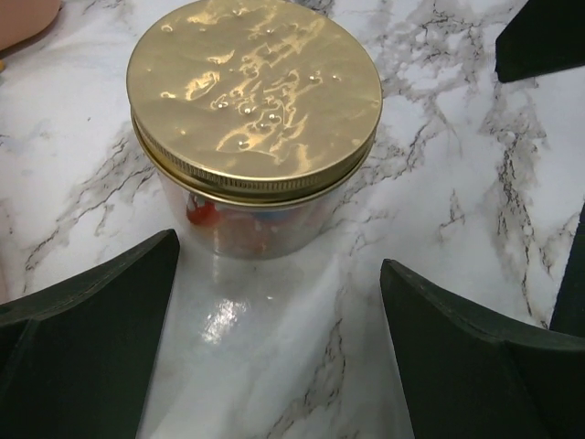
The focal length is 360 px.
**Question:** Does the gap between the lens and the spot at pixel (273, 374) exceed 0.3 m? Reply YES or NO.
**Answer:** NO

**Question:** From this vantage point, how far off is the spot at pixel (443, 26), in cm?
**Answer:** 26

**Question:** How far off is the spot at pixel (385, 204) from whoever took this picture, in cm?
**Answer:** 18

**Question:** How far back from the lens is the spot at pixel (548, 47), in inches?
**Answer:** 4

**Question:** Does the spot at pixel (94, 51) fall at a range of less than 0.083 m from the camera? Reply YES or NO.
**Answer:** NO

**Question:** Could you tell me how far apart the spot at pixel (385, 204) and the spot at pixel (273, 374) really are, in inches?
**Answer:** 4

